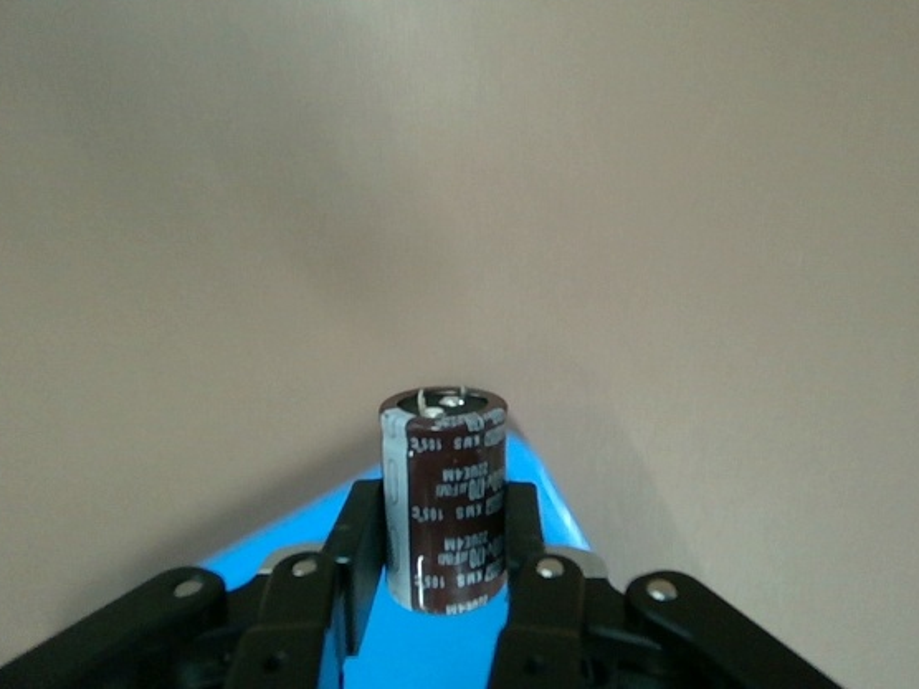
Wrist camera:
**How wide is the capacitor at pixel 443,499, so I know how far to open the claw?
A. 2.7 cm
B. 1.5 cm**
A

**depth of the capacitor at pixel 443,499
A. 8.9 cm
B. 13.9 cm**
B

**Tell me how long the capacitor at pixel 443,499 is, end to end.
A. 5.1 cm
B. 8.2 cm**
A

